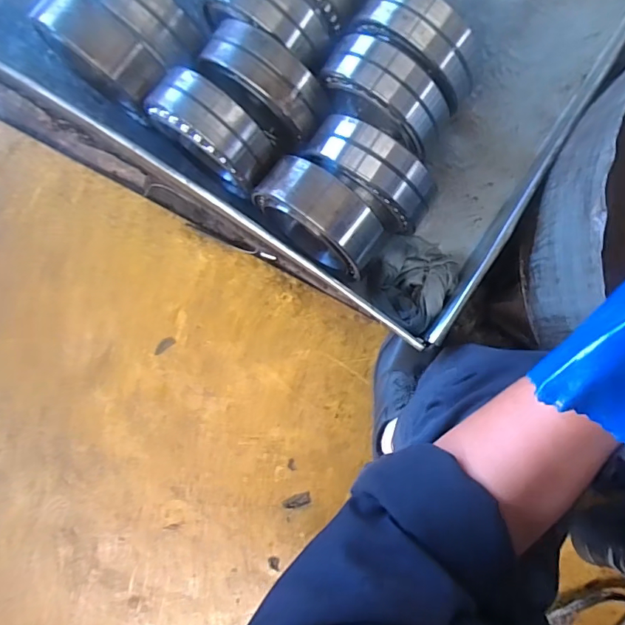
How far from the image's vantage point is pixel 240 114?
0.557 metres

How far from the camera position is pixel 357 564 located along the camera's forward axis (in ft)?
0.837

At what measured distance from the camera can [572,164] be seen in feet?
1.650

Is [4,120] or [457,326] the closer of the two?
[457,326]

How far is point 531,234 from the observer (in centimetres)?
59.0

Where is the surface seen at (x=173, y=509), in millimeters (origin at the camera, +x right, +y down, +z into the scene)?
(-234, 333, 821)

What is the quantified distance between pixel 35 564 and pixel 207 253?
0.615 m

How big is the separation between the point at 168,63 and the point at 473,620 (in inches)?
25.49

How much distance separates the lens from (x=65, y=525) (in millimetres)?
836

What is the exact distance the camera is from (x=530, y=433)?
27.0cm

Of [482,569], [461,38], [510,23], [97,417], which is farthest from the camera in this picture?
[97,417]

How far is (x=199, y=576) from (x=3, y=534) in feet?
1.154

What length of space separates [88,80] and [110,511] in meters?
0.687

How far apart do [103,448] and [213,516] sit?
0.221 meters

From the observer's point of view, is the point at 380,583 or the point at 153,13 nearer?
the point at 380,583

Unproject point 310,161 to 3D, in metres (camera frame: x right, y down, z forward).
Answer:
(-0.001, -0.177, 0.559)

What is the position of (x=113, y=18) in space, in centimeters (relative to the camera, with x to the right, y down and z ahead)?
(-23.0, -34.1, 56.7)

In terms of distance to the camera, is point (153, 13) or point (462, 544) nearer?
point (462, 544)

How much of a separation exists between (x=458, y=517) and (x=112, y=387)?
704 mm

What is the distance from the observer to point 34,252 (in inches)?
33.06

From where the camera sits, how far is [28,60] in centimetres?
72.9

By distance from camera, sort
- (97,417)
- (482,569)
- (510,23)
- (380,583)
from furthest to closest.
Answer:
(97,417), (510,23), (482,569), (380,583)

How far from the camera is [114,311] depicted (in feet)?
2.756
